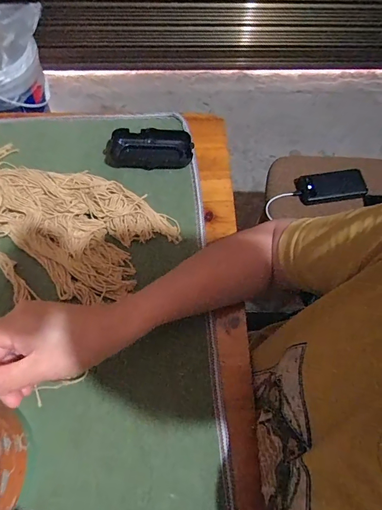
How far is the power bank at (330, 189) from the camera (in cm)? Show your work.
Edges: (294, 192), (365, 182)
Physical size: about 17.5 cm
Size in pixels = sqrt((365 - 294)^2 + (192 - 182)^2) = 72 px
Focal length: about 340 px
Distance from the camera = focal length * physical size / size in pixels = 340 * 17.5 / 72 = 82.6 cm
